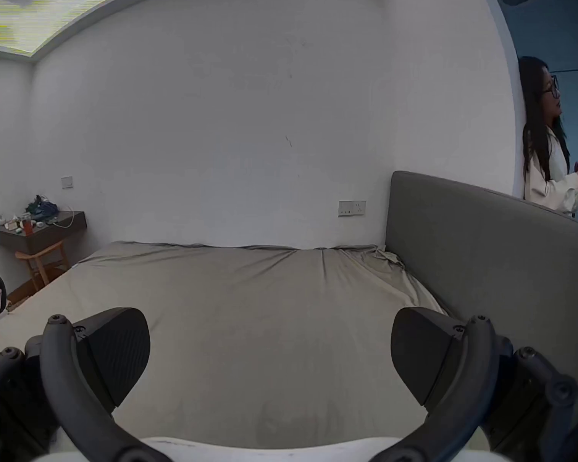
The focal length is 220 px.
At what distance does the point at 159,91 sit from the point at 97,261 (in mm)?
1139

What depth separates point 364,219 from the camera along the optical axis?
1.346m

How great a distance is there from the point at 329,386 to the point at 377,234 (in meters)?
1.083

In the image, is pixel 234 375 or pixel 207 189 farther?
pixel 207 189

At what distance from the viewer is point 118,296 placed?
0.756 metres

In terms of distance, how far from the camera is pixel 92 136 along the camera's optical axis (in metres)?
1.008

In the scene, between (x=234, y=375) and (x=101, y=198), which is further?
(x=101, y=198)

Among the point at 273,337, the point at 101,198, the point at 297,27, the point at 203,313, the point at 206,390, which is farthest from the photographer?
the point at 101,198

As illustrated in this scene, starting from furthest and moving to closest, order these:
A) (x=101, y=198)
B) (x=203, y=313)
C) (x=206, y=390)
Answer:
(x=101, y=198) > (x=203, y=313) > (x=206, y=390)

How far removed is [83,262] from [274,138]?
143.1cm

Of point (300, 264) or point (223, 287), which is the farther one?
point (300, 264)

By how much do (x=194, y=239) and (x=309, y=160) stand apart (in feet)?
2.884

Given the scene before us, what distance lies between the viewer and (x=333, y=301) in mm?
877

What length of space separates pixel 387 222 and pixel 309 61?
3.605 ft

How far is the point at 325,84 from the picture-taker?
41.29 inches

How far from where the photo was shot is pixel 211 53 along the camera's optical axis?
36.45 inches

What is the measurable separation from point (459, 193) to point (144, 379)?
1.229 meters

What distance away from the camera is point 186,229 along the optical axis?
51.12 inches

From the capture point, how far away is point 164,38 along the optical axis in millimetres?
838

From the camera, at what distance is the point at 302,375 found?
1.782 feet

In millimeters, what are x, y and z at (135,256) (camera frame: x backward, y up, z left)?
(-1111, -183, 933)

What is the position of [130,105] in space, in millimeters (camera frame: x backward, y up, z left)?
(-978, 791, 1014)

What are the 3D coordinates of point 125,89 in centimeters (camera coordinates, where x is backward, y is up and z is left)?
(-93.0, 91.3, 106.6)
